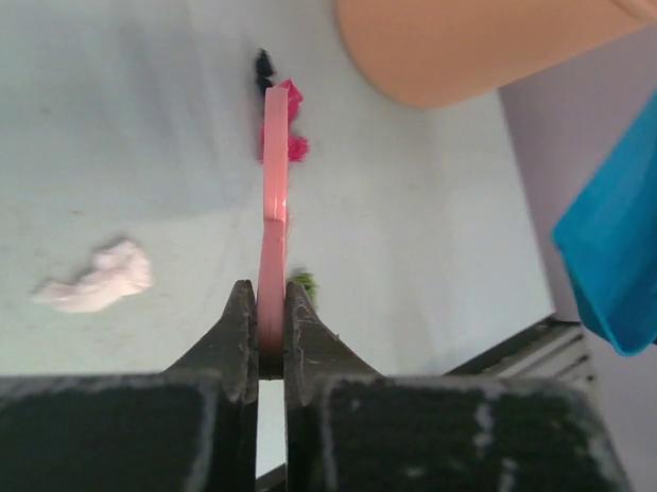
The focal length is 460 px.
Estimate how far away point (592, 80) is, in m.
0.55
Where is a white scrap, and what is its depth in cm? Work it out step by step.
Position in the image: (119, 277)
Opposite edges: (53, 305), (147, 258)
Size in pixels = √((147 - 53)² + (305 - 258)²) = 105 px
Real size ≈ 7.2 cm
Depth = focal length × real size / size in pixels = 460 × 7.2 / 105 = 31.5 cm
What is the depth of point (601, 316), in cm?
21.2
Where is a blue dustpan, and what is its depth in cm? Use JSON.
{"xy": [644, 226], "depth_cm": 24.3}
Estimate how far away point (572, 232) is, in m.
0.18
